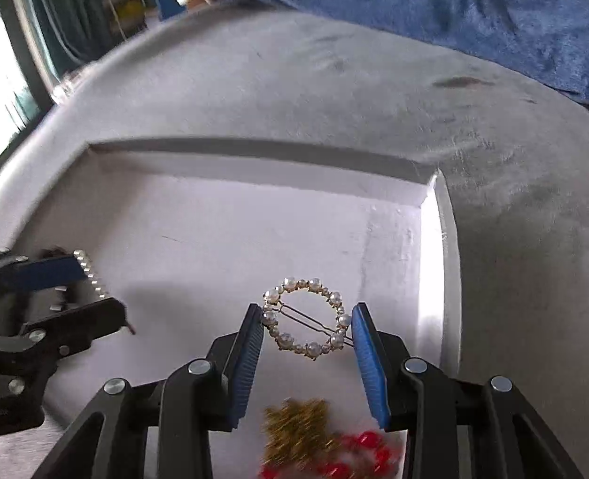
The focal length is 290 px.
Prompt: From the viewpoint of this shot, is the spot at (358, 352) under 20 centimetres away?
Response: Yes

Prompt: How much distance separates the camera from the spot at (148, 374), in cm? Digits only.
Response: 12.7

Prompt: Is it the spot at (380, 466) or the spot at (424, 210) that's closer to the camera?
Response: spot at (380, 466)

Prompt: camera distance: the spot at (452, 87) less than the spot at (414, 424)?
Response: No

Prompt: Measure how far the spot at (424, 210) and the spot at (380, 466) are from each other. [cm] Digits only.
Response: 14.1

